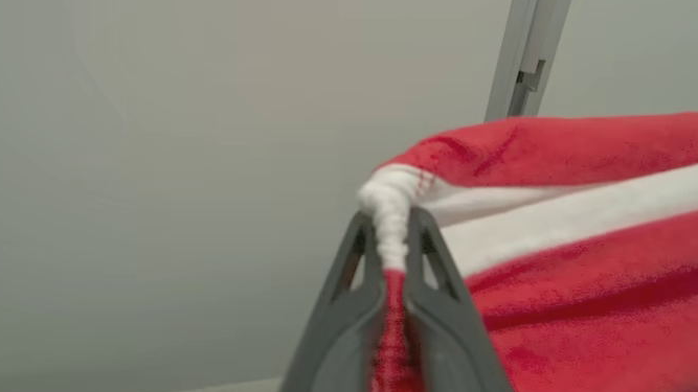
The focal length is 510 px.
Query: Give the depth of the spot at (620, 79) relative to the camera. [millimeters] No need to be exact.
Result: 560 mm.
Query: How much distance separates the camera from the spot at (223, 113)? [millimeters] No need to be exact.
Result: 465 mm.
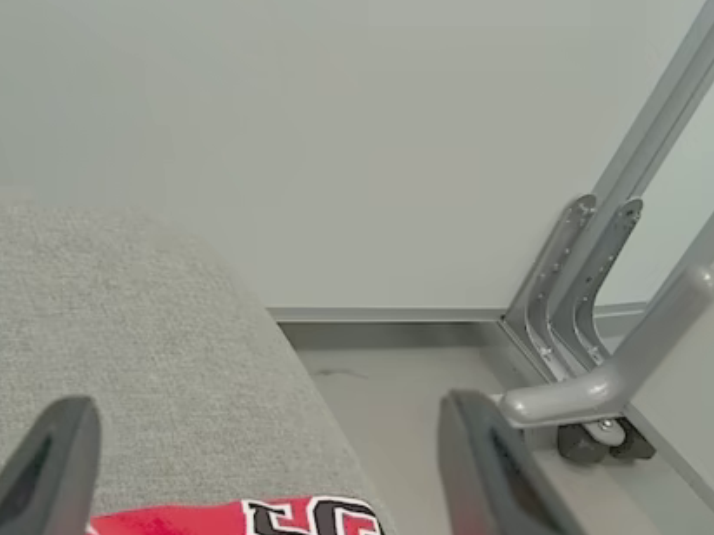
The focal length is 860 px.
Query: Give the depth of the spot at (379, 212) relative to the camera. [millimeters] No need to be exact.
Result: 824 mm.
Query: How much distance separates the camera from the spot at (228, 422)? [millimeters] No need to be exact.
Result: 288 mm.
